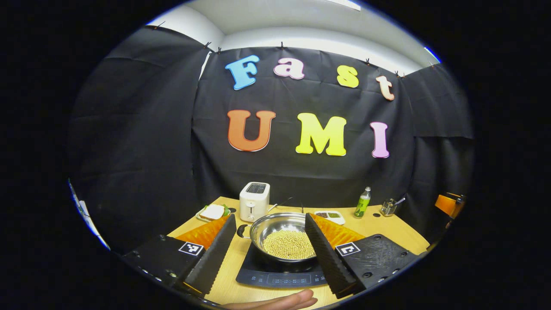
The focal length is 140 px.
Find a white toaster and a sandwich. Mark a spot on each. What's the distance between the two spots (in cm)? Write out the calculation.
White toaster: at (254, 200), depth ≈ 55.7 cm
Sandwich: at (213, 212), depth ≈ 57.7 cm
Gap in the image plane ≈ 23.2 cm
Depth gap = 57.7 − 55.7 = 2.0 cm
Straight-line distance = √(gap in the image plane² + depth gap²) = √(23.2² + 2.0²) = 23.3 cm
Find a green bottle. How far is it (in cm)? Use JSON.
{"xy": [363, 202], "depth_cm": 56.9}
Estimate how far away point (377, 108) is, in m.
0.753
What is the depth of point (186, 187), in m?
0.788
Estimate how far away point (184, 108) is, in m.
0.722
